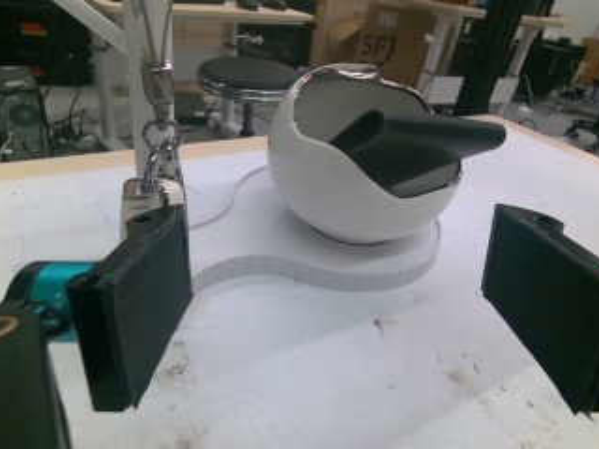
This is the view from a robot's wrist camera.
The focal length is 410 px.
Which is further into the scene, the spot at pixel (549, 90) or the spot at pixel (465, 287)?
[A] the spot at pixel (549, 90) [B] the spot at pixel (465, 287)
A
The spot at pixel (498, 109) and the spot at pixel (523, 111): which of them is farther from the lens?
[A] the spot at pixel (498, 109) [B] the spot at pixel (523, 111)
B
190 centimetres: is the spot at pixel (584, 131) farther than that from the camera?
[A] No [B] Yes
B
Okay, the spot at pixel (154, 403) versus the spot at pixel (315, 38): which one's closer to the camera?
[A] the spot at pixel (154, 403) [B] the spot at pixel (315, 38)
A
How far from the spot at pixel (584, 131) is the spot at pixel (498, 109)?
[A] 52 centimetres [B] 131 centimetres [C] 83 centimetres [D] 33 centimetres
C
